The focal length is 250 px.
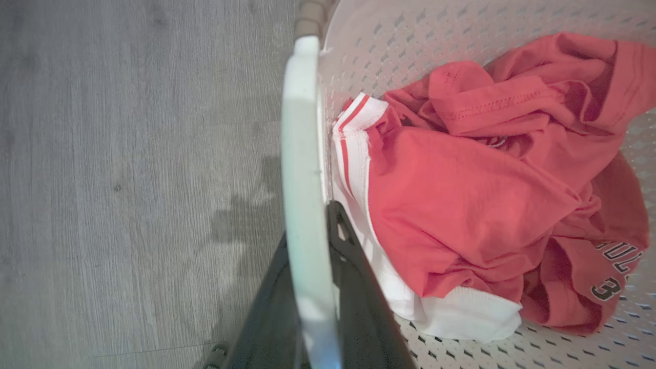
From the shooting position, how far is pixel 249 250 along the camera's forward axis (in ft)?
1.19

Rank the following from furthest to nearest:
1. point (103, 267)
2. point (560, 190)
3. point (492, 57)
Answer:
1. point (103, 267)
2. point (492, 57)
3. point (560, 190)

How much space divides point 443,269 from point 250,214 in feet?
0.89

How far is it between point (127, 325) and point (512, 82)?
513mm

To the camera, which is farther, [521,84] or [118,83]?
[118,83]

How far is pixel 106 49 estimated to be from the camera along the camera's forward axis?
353 mm

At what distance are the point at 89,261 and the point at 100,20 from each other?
13.87 inches

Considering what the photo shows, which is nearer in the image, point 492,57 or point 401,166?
point 401,166

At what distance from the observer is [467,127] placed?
16.1 centimetres

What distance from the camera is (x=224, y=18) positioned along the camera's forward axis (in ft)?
1.23

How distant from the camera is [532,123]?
158mm

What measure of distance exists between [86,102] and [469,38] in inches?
18.62

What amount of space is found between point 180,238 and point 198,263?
4.4 centimetres

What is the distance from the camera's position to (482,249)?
164 millimetres

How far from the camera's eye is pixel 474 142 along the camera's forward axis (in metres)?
0.16

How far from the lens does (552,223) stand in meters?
0.15

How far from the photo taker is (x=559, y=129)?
16.2cm

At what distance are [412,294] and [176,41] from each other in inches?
17.37

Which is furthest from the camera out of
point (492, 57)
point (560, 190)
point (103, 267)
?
point (103, 267)

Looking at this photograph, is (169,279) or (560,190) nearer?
(560,190)

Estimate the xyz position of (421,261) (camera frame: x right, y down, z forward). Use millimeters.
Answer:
(61, 55, 164)

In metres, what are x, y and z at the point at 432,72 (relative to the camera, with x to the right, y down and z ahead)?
(0.072, -0.071, 0.170)

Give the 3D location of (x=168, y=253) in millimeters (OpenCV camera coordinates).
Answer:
(-221, 108, 349)
